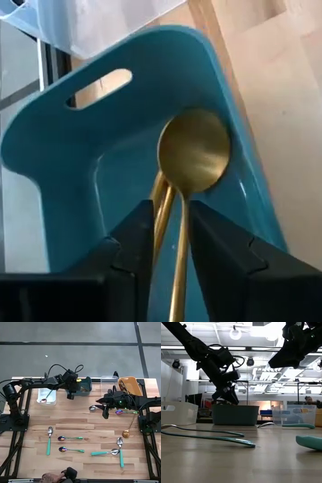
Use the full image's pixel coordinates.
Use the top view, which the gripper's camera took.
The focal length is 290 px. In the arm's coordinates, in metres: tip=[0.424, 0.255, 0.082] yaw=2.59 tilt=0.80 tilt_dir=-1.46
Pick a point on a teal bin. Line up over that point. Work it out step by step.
Teal bin: at (65, 153)
Where the gripper would land: (238, 222)
Gap right in the image ≈ -0.109 m
Gap up in the image ≈ 0.051 m
Image right, in the arm's axes = (cos(yaw), sin(yaw)) = (cos(2.59), sin(2.59)) = (-0.852, 0.524)
Image up, in the arm's axes = (-sin(yaw), cos(yaw)) = (-0.524, -0.852)
Move = gap right * image right + gap up * image up = -0.109 * (-0.852, 0.524) + 0.051 * (-0.524, -0.852) = (0.066, -0.101) m
New position = tip + move = (0.424, 0.255) + (0.066, -0.101) = (0.490, 0.154) m
Length of the move = sqrt(0.066^2 + (-0.101)^2) = 0.121 m
Lined up before the move (within 0.02 m)? 0.121 >= 0.02, so no
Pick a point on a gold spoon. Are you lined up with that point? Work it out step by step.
Gold spoon: at (193, 160)
Where the gripper would land: (238, 222)
Gap right in the image ≈ -0.016 m
Gap up in the image ≈ 0.036 m
Image right, in the arm's axes = (cos(yaw), sin(yaw)) = (cos(2.59), sin(2.59)) = (-0.852, 0.524)
Image up, in the arm's axes = (-sin(yaw), cos(yaw)) = (-0.524, -0.852)
Move = gap right * image right + gap up * image up = -0.016 * (-0.852, 0.524) + 0.036 * (-0.524, -0.852) = (-0.005, -0.039) m
New position = tip + move = (0.424, 0.255) + (-0.005, -0.039) = (0.419, 0.216) m
Length of the move = sqrt((-0.005)^2 + (-0.039)^2) = 0.039 m
Lined up (within 0.02 m)? 0.039 >= 0.02, so no
